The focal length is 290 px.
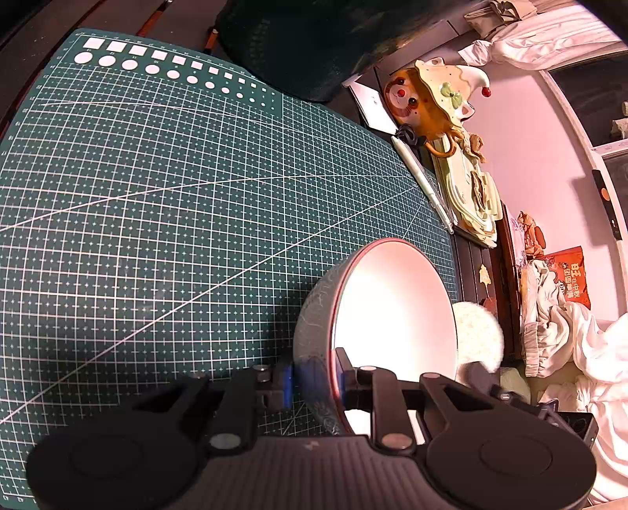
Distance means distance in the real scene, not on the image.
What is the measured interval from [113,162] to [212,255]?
6.6cm

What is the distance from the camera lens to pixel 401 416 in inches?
2.75

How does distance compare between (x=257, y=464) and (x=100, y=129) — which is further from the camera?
(x=100, y=129)

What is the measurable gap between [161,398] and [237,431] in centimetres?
3.1

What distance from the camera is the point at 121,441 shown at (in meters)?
0.05

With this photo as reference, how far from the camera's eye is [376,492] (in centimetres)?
4.3

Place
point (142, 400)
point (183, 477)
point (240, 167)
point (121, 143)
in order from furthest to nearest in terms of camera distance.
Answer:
point (240, 167)
point (121, 143)
point (142, 400)
point (183, 477)

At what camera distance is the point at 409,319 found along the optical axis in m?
0.19

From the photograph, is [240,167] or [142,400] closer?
[142,400]

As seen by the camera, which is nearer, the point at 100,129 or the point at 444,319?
the point at 100,129

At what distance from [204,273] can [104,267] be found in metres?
0.05

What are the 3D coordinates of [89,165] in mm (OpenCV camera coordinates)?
(-98, -53, 91)

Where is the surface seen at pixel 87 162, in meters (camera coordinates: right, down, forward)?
(-0.100, -0.054, 0.090)

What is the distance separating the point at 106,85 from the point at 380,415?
190 millimetres

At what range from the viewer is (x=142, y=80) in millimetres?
110

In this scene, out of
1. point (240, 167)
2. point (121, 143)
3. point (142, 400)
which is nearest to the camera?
point (142, 400)

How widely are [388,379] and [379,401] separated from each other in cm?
1.6

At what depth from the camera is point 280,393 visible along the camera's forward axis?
9.6 centimetres

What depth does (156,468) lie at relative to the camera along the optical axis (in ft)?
0.15

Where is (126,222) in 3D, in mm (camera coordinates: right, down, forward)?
(-79, -27, 103)

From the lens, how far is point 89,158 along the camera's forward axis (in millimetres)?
91

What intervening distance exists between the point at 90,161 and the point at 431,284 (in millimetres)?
206

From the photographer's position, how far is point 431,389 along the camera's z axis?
85 millimetres
